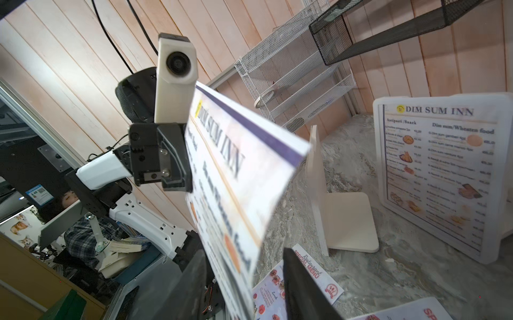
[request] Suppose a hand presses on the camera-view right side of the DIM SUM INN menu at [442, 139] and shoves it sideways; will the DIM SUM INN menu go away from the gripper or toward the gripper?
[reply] toward the gripper
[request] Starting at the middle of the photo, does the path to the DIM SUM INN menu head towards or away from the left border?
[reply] away from
